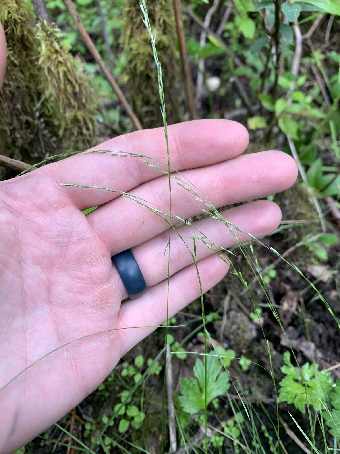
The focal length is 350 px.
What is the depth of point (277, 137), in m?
0.203
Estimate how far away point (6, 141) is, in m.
0.151
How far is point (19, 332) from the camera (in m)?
0.122
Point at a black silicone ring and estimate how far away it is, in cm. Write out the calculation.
Position in the image: (130, 273)
Endpoints: (120, 252), (140, 296)
Span in pixels = √((140 − 120)² + (296 − 252)²) = 48 px
Actual span ≈ 1.9 cm
Distance from the camera = focal length × actual span / span in pixels = 350 × 1.9 / 48 = 13.9 cm
